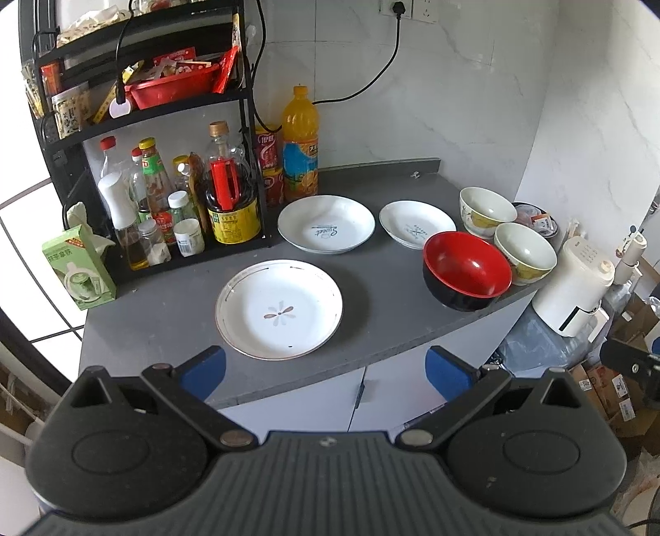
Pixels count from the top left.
the point at 220,55 z distance from camera ... 0.465 meters
dist the point at 309,37 to the point at 234,183 ... 0.373 meters
distance the point at 472,278 to the point at 378,100 ... 0.502 meters
